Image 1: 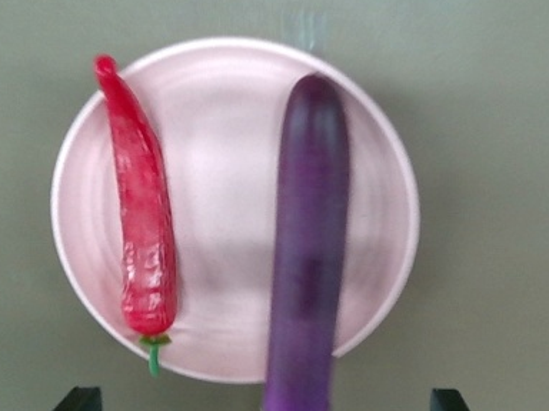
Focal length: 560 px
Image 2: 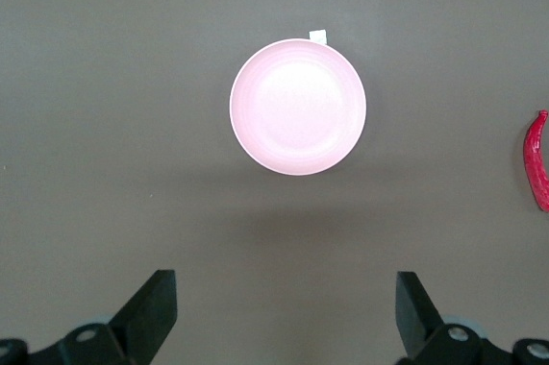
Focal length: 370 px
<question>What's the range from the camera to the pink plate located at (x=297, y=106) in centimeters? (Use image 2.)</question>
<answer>~56.2 centimeters</answer>
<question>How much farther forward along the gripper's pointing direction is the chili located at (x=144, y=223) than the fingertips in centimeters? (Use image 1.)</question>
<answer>~15.1 centimeters</answer>
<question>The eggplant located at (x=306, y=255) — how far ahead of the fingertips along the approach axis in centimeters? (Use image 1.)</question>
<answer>~12.9 centimeters</answer>
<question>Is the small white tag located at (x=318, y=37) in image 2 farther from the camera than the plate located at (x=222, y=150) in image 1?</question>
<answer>Yep</answer>
